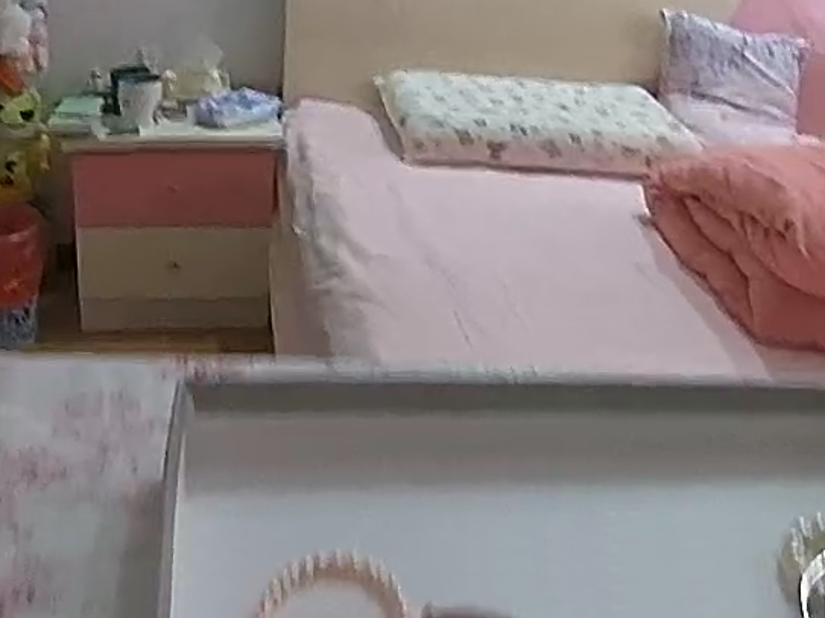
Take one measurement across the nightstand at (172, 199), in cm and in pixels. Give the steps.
Actual size ≈ 45.2 cm
Opposite edges: (170, 121), (176, 328)
Apparent size = √((176 − 170)² + (328 − 121)²) = 207 px
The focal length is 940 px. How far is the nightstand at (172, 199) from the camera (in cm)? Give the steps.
Distance = focal length × actual size ÷ apparent size = 940 × 45.2 ÷ 207 = 205.3 cm
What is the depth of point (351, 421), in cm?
34.2
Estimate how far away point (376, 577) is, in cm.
28.5
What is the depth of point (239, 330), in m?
2.030
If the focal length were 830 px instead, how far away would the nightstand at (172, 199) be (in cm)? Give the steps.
Distance = focal length × actual size ÷ apparent size = 830 × 45.2 ÷ 207 = 181.2 cm
